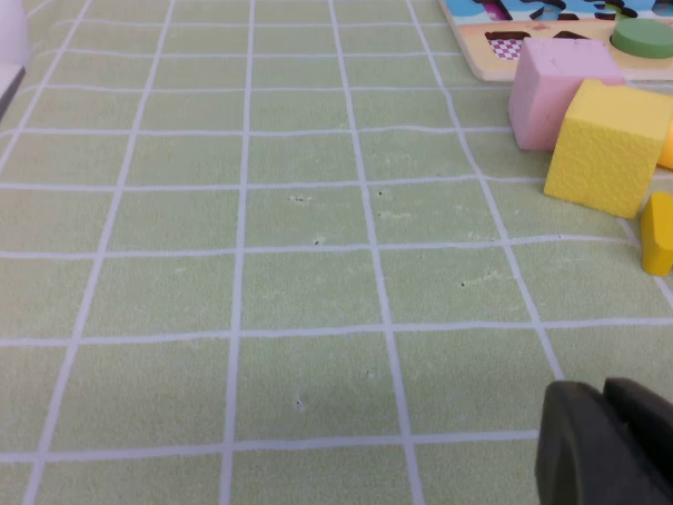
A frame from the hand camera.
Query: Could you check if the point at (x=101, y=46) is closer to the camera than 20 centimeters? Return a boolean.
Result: false
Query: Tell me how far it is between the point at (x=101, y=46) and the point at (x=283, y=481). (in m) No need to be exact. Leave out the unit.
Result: 0.34
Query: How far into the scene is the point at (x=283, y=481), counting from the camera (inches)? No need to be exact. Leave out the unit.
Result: 9
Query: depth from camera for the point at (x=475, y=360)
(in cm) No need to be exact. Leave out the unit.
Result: 25
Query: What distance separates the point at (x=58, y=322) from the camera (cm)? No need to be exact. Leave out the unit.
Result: 27
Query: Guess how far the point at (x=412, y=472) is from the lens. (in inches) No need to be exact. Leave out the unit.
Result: 9
